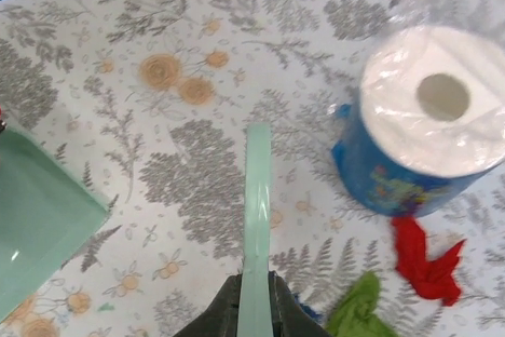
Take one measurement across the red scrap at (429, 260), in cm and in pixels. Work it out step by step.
Physical size ≈ 4.5 cm
Endpoints: (398, 258), (456, 263)
Size in the image = sqrt((456 - 398)^2 + (263 - 258)^2) = 58 px
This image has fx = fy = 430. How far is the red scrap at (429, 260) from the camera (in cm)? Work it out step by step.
Distance = focal length * physical size / size in the image = 430 * 4.5 / 58 = 33.4 cm
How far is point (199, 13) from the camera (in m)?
0.414
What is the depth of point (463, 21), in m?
0.409
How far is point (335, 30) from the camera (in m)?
0.407
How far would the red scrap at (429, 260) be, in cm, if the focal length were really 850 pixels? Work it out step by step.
Distance = focal length * physical size / size in the image = 850 * 4.5 / 58 = 65.9 cm
